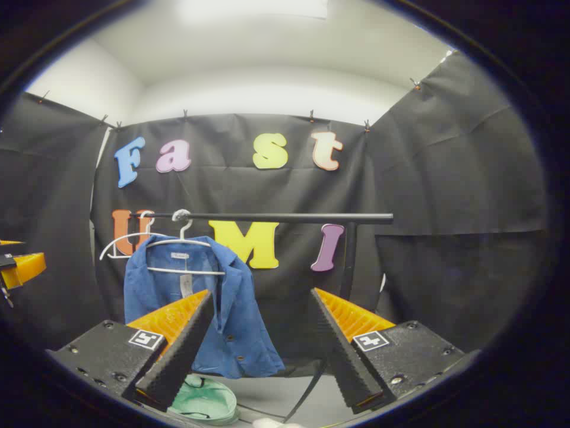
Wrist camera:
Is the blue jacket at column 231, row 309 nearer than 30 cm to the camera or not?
No.
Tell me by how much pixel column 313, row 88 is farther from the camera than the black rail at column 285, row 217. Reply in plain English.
That's about 87.4 cm.
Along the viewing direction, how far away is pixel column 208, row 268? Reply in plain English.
The depth is 49.2 cm.
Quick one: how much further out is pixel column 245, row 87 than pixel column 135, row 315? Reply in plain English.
It's 85.8 cm farther away.
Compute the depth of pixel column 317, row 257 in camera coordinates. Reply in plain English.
About 100.4 cm from the camera.
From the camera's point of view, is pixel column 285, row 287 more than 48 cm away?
Yes.
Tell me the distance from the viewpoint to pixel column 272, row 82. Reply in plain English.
121.9 cm, roughly.
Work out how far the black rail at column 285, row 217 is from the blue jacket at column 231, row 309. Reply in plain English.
It comes to 32.3 cm.
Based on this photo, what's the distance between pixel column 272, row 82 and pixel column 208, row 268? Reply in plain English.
approx 159.8 cm
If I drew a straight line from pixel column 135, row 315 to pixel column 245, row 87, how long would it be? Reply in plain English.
Looks like 174.5 cm.
